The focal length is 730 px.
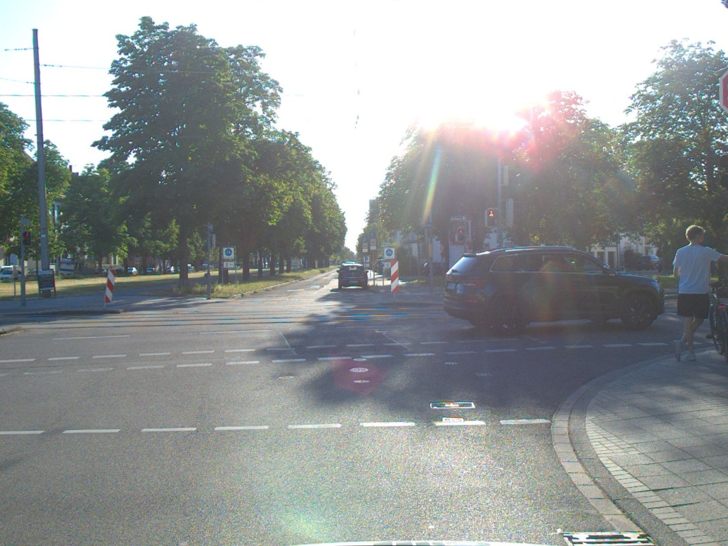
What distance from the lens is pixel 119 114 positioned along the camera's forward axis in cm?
3939

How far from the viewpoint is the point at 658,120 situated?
3569 centimetres

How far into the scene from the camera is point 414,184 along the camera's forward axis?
46.2 m

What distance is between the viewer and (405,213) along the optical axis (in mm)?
47705

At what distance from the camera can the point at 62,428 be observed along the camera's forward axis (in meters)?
7.11

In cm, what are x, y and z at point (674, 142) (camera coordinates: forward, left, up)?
(3530, -1517, 607)

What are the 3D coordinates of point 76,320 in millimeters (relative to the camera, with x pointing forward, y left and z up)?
(20486, 7887, -1235)

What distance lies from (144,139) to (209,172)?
3720 mm

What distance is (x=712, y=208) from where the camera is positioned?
33220 millimetres

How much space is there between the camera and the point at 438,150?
1766 inches

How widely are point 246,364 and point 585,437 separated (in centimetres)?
599

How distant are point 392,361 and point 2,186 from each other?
183ft

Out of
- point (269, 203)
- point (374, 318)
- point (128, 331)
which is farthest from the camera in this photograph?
point (269, 203)

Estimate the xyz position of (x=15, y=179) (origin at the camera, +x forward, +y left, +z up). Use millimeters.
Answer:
(68453, 31846, 8093)

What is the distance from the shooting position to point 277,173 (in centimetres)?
4543

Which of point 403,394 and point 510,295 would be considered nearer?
point 403,394

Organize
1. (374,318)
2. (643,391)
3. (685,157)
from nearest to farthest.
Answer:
(643,391) → (374,318) → (685,157)

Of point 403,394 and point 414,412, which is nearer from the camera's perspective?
point 414,412

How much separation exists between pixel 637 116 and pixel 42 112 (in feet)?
93.2

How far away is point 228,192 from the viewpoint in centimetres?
3704

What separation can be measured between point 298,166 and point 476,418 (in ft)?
140

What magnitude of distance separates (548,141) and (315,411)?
2638 cm

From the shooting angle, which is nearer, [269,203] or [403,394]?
[403,394]
